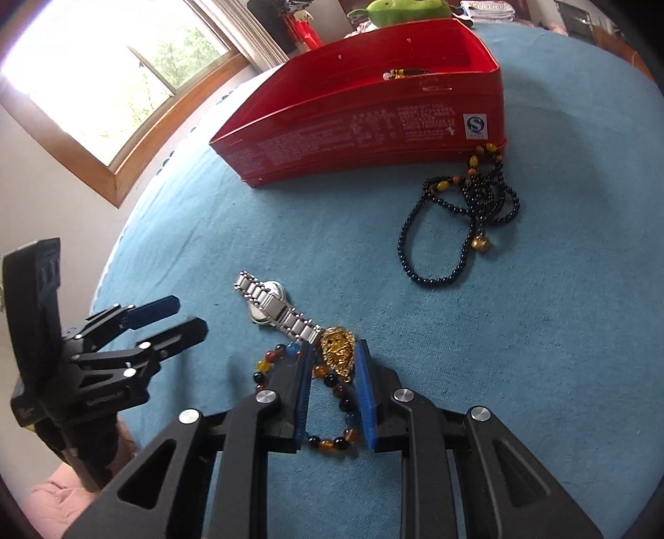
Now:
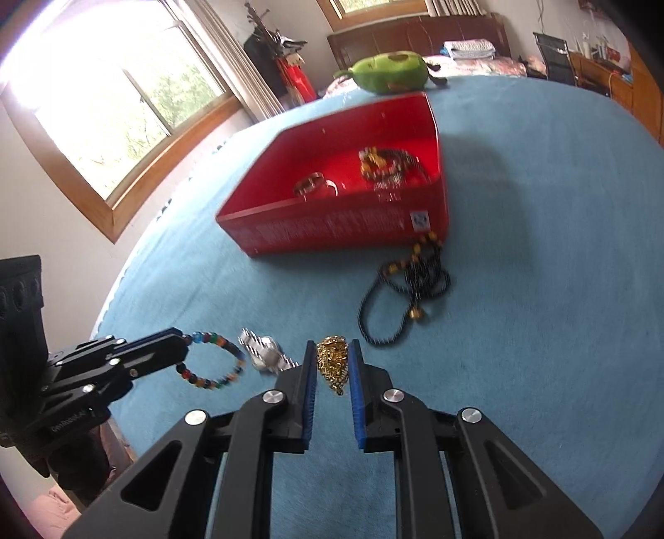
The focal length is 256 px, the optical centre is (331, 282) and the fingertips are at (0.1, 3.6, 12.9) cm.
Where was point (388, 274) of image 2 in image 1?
[437, 191]
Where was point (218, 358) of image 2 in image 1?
[210, 311]
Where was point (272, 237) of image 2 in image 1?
[280, 156]
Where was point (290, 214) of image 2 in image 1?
[302, 118]
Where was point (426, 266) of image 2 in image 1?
[487, 183]
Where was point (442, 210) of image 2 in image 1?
[501, 116]
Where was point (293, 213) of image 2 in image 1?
[306, 116]
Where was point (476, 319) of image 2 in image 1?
[555, 255]
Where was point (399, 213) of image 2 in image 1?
[448, 112]
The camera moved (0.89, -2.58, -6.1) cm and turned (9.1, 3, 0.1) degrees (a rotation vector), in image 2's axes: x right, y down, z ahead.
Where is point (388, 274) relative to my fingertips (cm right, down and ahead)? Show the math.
Same point in image 1: (437, 191)
Lens distortion: too large to triangulate
Depth ≈ 21.6 cm
Right of the camera = (x − centre x) × depth / focal length = (388 − 331) × 21.6 / 256 = 4.8 cm
Down from the camera = (y − centre y) × depth / focal length = (274 − 282) × 21.6 / 256 = -0.7 cm
Offset = (right, down, depth) − fingertips = (4.8, -0.7, 21.6) − (0.1, 3.6, 12.9) = (4.7, -4.3, 8.7) cm
Between the fingers? no
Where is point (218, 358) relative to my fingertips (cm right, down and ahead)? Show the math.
Same point in image 1: (210, 311)
Lens distortion: too large to triangulate
Depth ≈ 24.6 cm
Right of the camera ≈ -12.1 cm
Down from the camera ≈ 8.1 cm
Offset = (right, down, depth) − fingertips = (-12.1, 8.1, 24.6) − (0.1, 3.6, 12.9) = (-12.2, 4.5, 11.7) cm
Between the fingers? no
